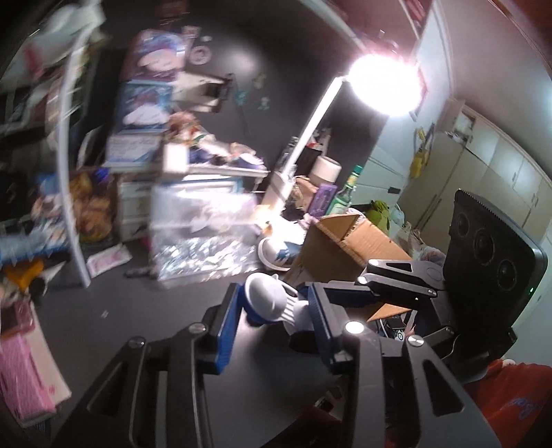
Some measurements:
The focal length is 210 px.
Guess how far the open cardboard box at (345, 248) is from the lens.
0.252 meters
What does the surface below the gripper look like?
It is a dark, nearly black, flat tabletop.
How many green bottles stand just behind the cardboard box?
There is one green bottle behind the cardboard box.
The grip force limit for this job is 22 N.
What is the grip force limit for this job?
The grip force limit is 22 N.
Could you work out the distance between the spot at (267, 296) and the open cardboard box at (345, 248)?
0.171 meters
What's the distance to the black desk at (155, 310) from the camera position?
0.268 meters
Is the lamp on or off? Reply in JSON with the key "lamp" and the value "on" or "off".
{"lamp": "on"}
